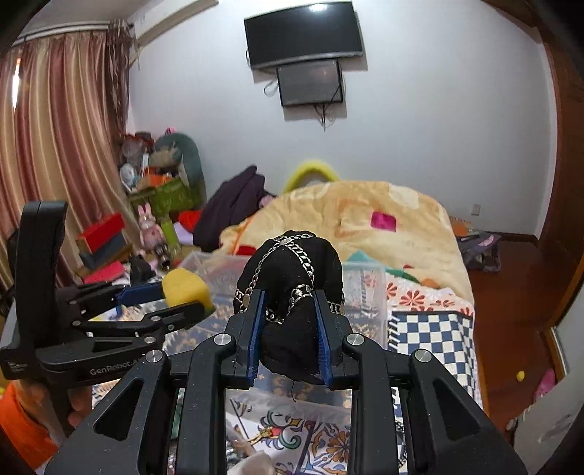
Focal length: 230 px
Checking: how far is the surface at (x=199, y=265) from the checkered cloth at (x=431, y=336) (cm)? 32.1 cm.
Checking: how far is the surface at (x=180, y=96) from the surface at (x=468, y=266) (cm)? 242.6 cm.
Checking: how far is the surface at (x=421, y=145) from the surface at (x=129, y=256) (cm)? 189.5 cm.
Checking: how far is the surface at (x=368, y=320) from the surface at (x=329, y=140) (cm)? 136.8 cm.
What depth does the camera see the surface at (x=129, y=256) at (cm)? 102.4 cm.
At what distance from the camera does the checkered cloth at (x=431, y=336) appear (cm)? 20.8 cm.
